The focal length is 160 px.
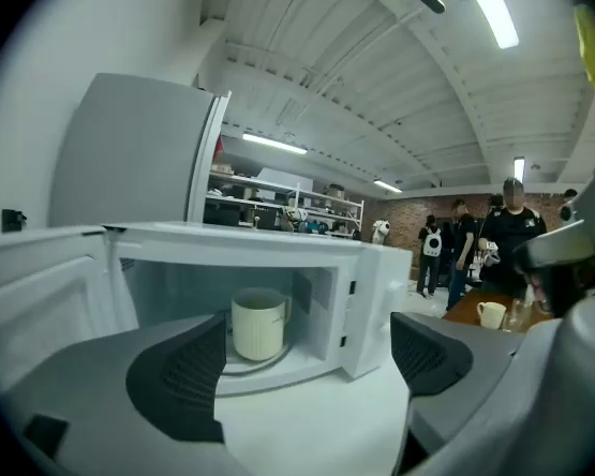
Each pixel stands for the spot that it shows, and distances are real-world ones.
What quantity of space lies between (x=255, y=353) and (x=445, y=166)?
185.86 inches

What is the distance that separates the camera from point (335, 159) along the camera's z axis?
3847 millimetres

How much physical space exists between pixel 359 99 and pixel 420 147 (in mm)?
1714

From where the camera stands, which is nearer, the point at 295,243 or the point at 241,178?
the point at 295,243

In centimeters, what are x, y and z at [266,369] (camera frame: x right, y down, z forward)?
(-5.3, 20.7, 21.6)

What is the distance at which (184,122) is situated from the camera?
1.367 ft

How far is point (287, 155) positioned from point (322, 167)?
100.2cm

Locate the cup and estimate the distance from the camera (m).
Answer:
(256, 324), 0.226 m

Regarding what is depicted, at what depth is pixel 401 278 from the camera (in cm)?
23.3

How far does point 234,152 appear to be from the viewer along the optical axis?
3.245 m

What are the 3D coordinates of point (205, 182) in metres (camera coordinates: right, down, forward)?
(-0.301, -0.177, 0.480)

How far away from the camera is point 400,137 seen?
7.653ft

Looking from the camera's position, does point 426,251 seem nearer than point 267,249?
No

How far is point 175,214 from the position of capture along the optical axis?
0.450m

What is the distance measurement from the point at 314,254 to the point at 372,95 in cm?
256.1

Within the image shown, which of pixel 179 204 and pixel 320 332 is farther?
pixel 179 204

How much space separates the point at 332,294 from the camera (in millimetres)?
237

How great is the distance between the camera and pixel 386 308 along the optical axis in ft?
0.741
